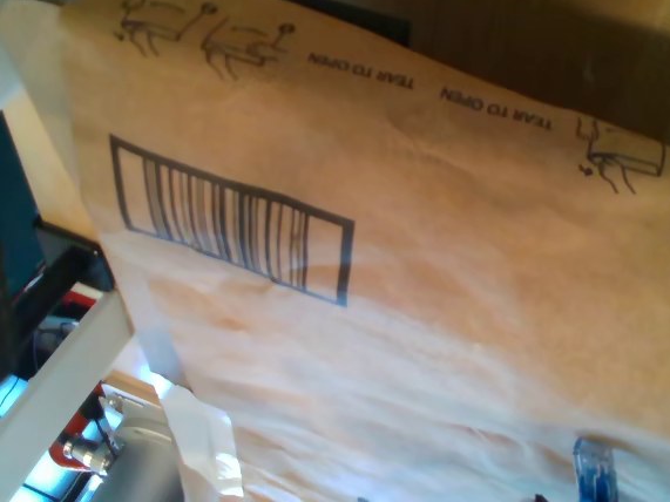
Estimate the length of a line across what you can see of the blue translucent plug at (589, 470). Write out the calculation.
Real size ~ 1.3 cm
Edges: (575, 472), (614, 467)
Size in pixels = sqrt((614 - 575)**2 + (472 - 467)**2) = 39 px
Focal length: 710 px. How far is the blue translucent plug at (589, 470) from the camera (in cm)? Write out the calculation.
Depth = focal length * real size / size in pixels = 710 * 1.3 / 39 = 23.7 cm
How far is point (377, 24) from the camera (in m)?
0.234
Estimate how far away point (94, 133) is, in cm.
20.3
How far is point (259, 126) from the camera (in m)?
0.179
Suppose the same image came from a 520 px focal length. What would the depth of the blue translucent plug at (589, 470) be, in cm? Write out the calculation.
Depth = focal length * real size / size in pixels = 520 * 1.3 / 39 = 17.3 cm
